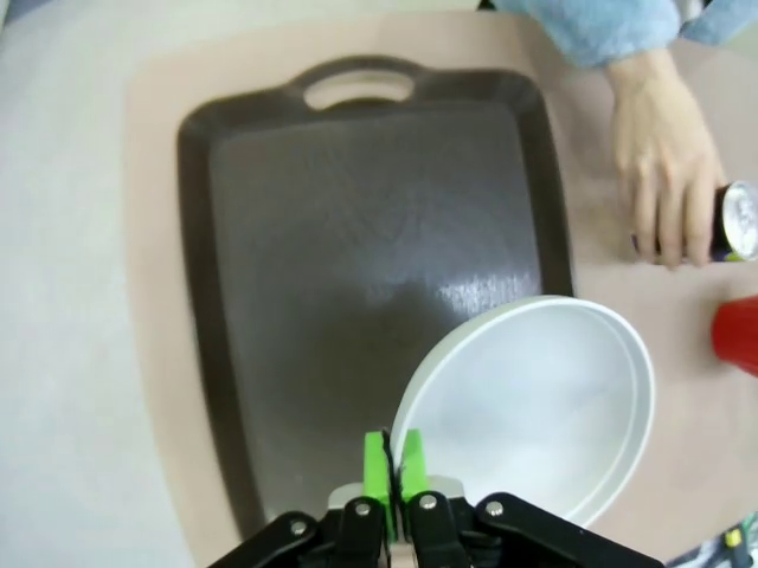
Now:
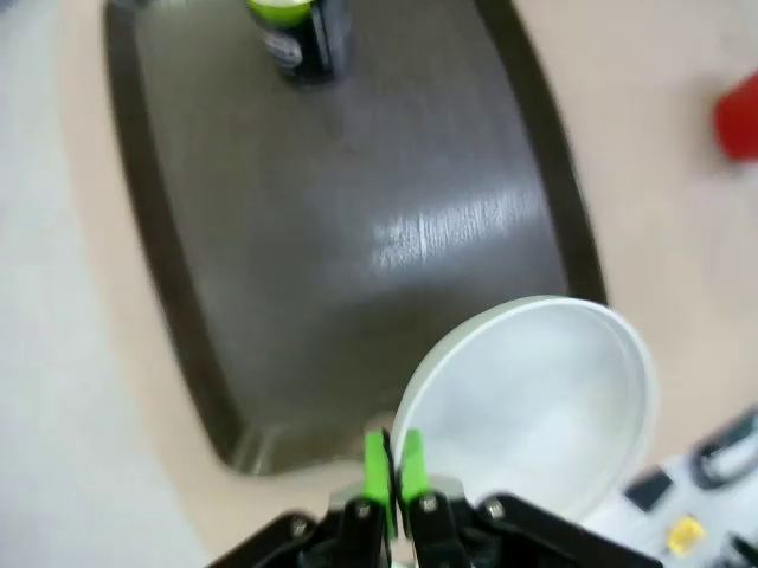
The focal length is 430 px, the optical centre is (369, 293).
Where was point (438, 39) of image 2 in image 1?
[474, 260]
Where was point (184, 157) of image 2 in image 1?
[241, 334]
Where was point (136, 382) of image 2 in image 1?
[175, 497]
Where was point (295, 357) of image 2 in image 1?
[312, 503]
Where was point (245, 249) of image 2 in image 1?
[285, 420]
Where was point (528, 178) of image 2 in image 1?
hidden
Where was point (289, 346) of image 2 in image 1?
[309, 495]
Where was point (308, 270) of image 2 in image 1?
[334, 444]
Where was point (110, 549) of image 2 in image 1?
out of view
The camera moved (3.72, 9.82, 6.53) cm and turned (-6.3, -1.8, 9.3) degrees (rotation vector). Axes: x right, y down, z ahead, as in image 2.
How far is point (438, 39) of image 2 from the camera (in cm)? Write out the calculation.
In image 1: (474, 260)
Lens distortion: too large to triangulate
Depth ≈ 25.6 cm
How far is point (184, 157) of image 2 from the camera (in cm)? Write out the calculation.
In image 1: (241, 334)
Lens distortion: too large to triangulate
Depth ≈ 25.0 cm
